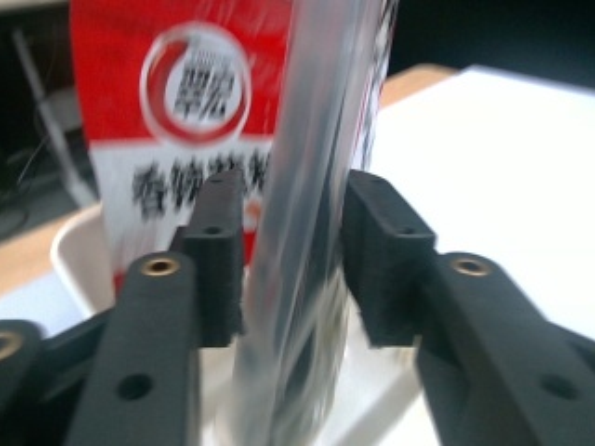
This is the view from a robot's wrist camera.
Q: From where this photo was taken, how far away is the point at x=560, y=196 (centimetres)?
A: 38.4 centimetres
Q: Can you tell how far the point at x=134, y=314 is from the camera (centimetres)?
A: 6.2 centimetres
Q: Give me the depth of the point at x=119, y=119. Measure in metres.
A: 0.182 metres
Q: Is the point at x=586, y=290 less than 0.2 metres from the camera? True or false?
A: false
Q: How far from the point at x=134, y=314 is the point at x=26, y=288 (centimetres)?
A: 29.7 centimetres
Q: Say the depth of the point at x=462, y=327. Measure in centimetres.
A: 6.6 centimetres
